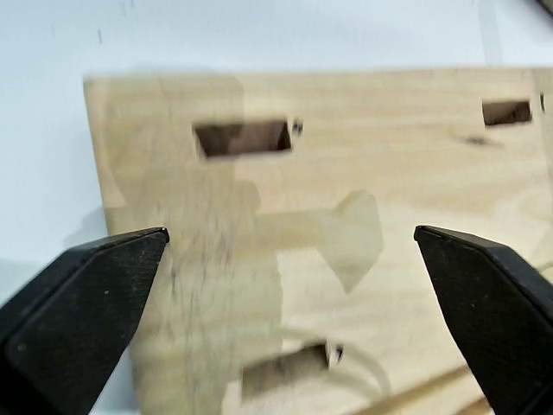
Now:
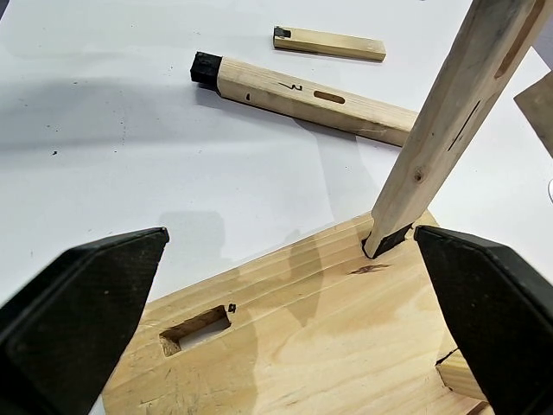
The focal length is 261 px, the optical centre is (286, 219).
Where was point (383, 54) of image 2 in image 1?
out of view
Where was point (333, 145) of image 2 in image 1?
out of view
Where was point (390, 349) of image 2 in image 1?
hidden
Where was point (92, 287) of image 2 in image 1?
on the gripper
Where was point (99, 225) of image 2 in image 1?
out of view
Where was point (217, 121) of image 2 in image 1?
out of view
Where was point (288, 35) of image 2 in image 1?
out of view
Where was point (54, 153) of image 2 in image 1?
out of view
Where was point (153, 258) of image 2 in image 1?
on the gripper
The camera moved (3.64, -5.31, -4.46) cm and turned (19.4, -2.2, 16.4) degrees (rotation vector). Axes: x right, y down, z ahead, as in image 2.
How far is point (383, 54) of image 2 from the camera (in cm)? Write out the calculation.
In image 1: out of view, so can't triangulate
Depth ≈ 31.5 cm
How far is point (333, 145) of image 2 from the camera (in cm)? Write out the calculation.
In image 1: out of view, so can't triangulate
Depth ≈ 25.4 cm
